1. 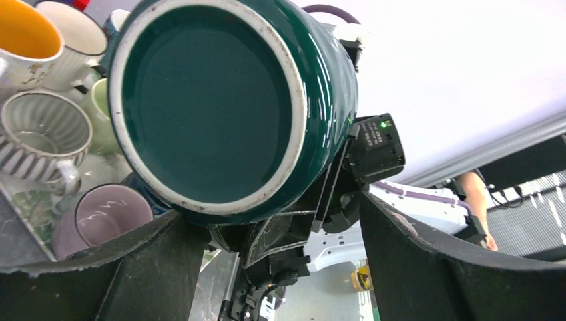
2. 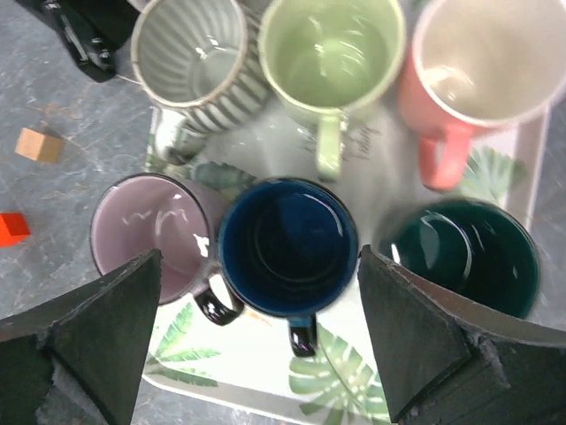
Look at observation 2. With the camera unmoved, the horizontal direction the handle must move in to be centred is left.
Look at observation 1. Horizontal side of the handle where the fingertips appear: right
